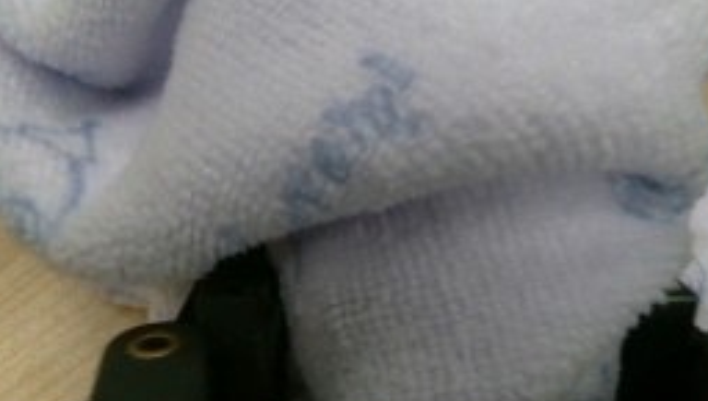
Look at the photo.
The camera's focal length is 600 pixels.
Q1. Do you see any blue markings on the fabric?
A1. Yes, there are faded blue markings on it.

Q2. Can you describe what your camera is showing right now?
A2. I see a close-up of a pale, fluffy towel with faded blue markings, with dark parts at the bottom and a light wood-look surface at the lower left.

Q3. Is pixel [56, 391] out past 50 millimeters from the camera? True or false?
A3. True.

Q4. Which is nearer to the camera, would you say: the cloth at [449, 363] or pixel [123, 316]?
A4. The cloth at [449, 363].

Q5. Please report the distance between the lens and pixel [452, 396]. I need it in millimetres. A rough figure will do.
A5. Approximately 69 millimeters.

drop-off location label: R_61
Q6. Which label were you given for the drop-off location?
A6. The drop-off location label is R_61.

